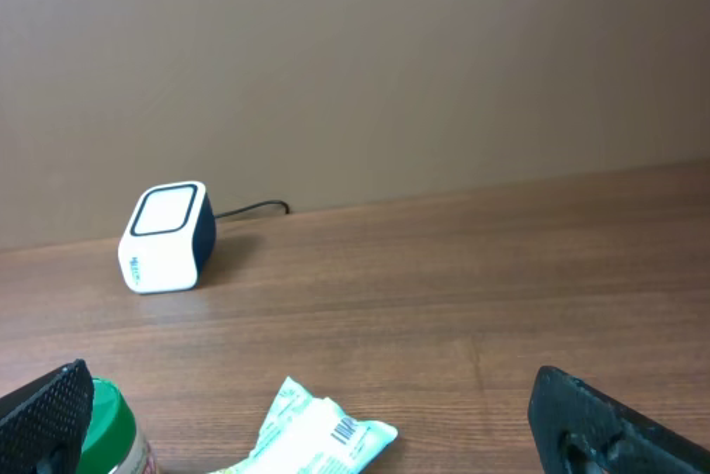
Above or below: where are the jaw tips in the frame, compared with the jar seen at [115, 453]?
above
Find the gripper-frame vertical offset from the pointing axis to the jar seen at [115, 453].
down by 13.3 centimeters
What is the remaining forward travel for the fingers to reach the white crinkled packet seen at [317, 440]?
around 11.7 centimeters
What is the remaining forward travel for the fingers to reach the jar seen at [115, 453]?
around 8.8 centimeters
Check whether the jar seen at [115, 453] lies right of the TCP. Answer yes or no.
no
